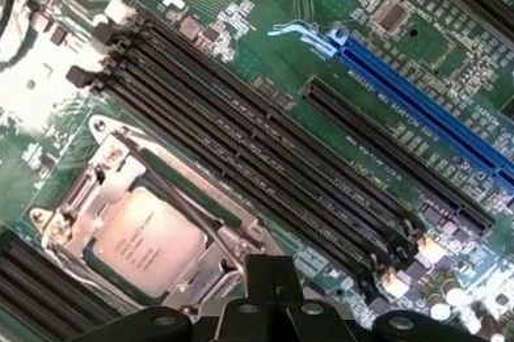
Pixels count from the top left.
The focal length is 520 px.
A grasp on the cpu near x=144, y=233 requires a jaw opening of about 43 millimetres.
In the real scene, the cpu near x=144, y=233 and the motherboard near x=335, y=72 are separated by 106 millimetres, point to point.
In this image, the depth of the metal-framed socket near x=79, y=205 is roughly 230 millimetres.
